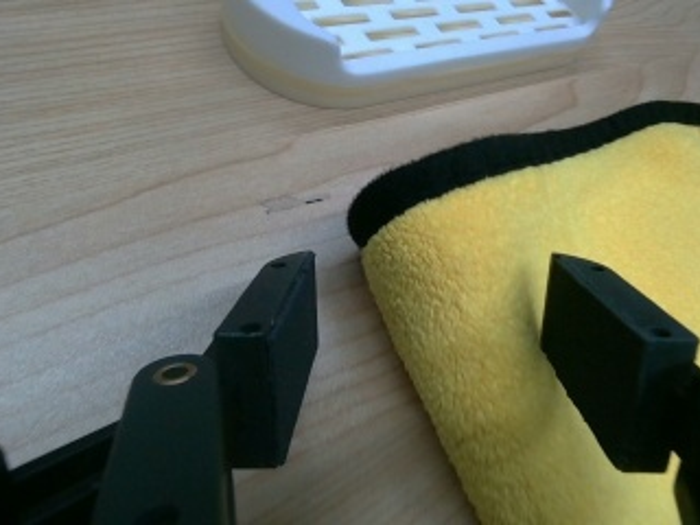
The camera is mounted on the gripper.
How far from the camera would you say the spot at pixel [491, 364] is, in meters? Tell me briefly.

From the lens, the spot at pixel [491, 364] is about 0.09 meters away.

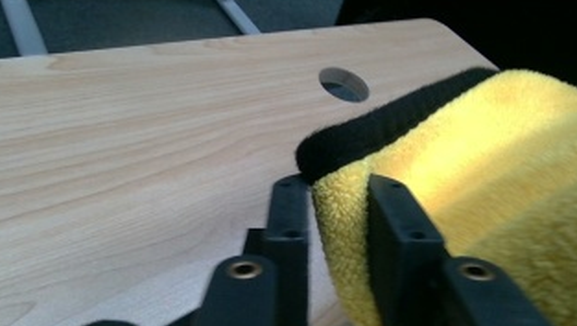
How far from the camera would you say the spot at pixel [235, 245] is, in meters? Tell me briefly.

From the lens, the spot at pixel [235, 245] is about 0.22 meters away.

